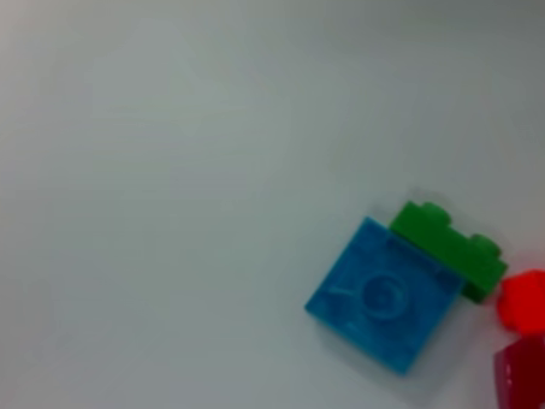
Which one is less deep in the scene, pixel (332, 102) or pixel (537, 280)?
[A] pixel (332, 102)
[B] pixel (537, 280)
[B] pixel (537, 280)
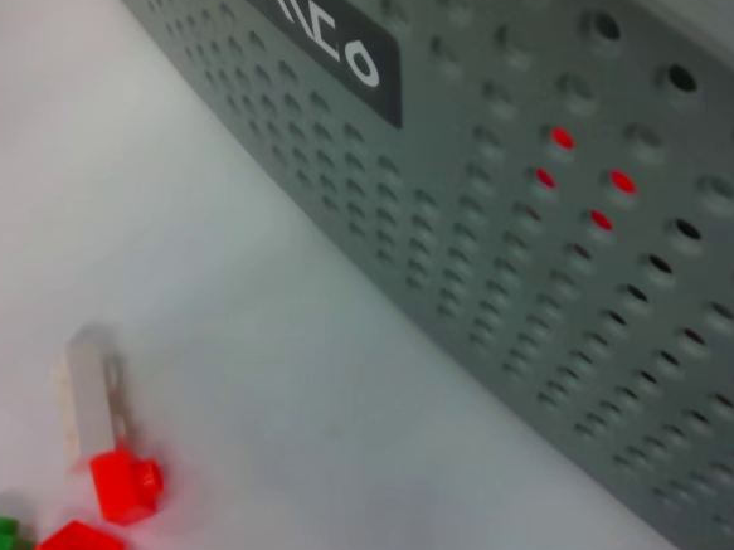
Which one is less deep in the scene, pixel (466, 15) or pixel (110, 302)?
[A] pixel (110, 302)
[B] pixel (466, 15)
[B] pixel (466, 15)
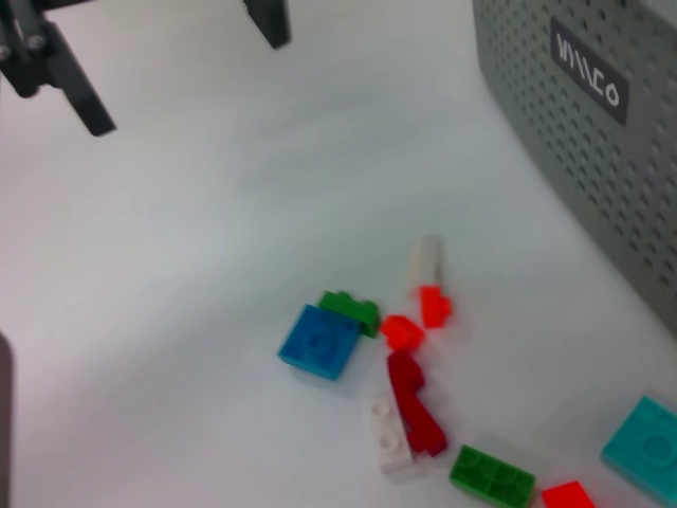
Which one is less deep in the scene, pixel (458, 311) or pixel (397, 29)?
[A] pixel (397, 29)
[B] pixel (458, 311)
[B] pixel (458, 311)
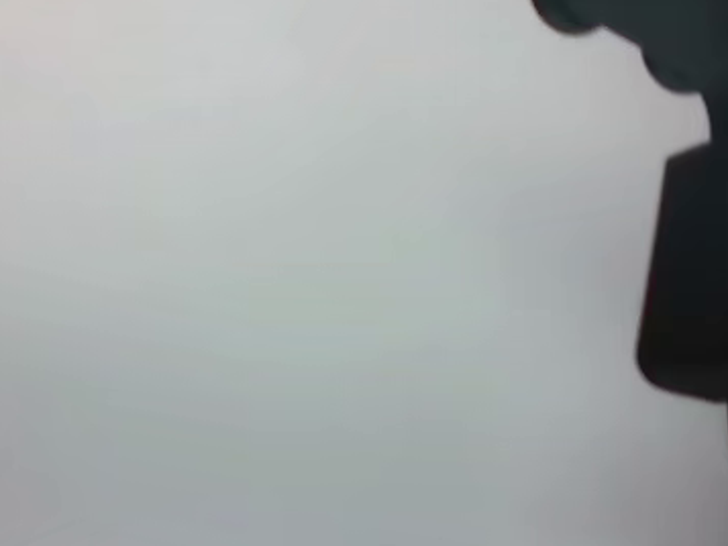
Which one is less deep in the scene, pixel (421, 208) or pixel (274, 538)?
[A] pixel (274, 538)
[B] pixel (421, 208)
[A] pixel (274, 538)
